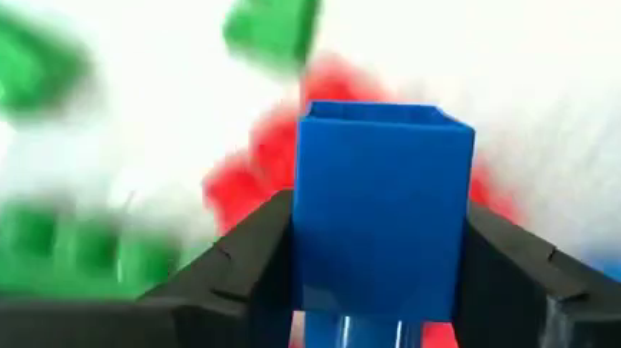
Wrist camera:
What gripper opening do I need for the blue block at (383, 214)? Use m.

Approximately 0.031 m.

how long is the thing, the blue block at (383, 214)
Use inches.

Looks like 1.8 in.

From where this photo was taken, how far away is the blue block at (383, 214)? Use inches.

I'd estimate 3.3 in.

